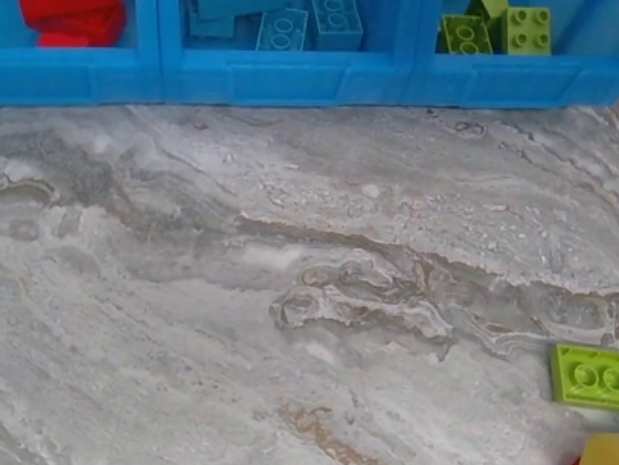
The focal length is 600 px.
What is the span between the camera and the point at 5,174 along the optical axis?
36.1 centimetres

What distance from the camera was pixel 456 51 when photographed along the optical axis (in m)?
0.44

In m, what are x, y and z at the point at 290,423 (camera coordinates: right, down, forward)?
(-0.010, 0.099, 0.310)

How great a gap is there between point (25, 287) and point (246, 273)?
0.411 ft

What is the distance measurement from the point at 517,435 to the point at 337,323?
112mm

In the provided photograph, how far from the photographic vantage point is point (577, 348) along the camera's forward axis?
0.34 m

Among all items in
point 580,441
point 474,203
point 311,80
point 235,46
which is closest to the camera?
point 580,441

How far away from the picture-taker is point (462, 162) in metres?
0.41

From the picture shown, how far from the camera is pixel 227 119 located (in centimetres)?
40.6

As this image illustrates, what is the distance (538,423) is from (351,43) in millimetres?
274

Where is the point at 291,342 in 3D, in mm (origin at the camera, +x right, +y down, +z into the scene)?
(-10, 61, 332)

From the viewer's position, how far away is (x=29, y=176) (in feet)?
1.19

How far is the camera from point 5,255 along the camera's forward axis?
33.4 centimetres

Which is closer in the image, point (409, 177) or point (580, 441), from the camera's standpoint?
point (580, 441)

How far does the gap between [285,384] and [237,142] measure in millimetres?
165

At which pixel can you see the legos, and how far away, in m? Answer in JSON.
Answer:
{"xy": [607, 377], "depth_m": 0.340}

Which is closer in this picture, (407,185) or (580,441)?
(580,441)

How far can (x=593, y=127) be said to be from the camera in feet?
1.46
